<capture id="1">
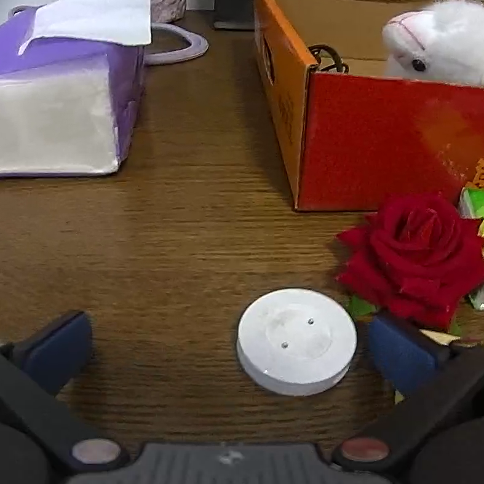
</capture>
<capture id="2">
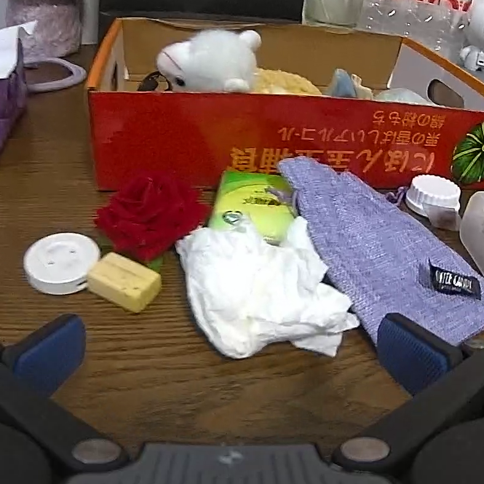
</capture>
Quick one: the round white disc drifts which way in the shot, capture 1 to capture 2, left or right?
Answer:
left
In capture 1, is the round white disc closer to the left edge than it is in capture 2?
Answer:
no
